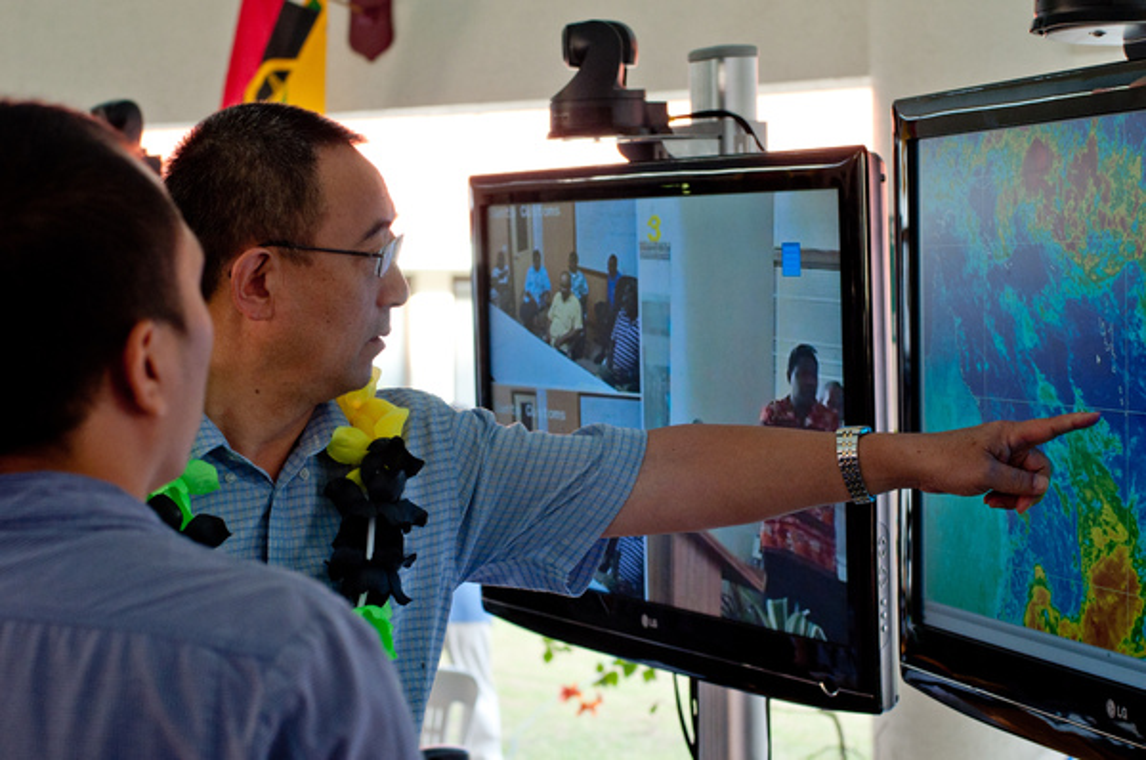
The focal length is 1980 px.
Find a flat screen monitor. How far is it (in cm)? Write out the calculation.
Position in the image: (703, 358)
Opposite edges: (638, 167), (787, 697)
Size in the image = √((787 − 638)² + (697 − 167)²) = 551 px
True size ≈ 52.7 cm
Depth = focal length × true size ÷ size in the image = 1980 × 52.7 ÷ 551 = 189.4 cm
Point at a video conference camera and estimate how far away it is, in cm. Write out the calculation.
Position in the image: (602, 86)
Opposite edges: (585, 21), (615, 134)
Size in the image = √((615 − 585)² + (134 − 21)²) = 117 px
True size ≈ 11.7 cm
Depth = focal length × true size ÷ size in the image = 1980 × 11.7 ÷ 117 = 198.0 cm
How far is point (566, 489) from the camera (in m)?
1.784
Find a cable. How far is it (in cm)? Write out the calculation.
Position in the image: (726, 115)
Opposite edges: (669, 117), (763, 144)
Size in the image = √((763 − 669)² + (144 − 117)²) = 98 px
True size ≈ 9.6 cm
Depth = focal length × true size ÷ size in the image = 1980 × 9.6 ÷ 98 = 194.0 cm
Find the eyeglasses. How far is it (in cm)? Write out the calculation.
Position in the image: (379, 256)
Opposite edges: (260, 245), (396, 256)
Size in the image = √((396 − 260)² + (256 − 245)²) = 136 px
True size ≈ 12.2 cm
Depth = focal length × true size ÷ size in the image = 1980 × 12.2 ÷ 136 = 177.6 cm
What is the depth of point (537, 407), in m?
2.084
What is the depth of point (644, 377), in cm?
195.2
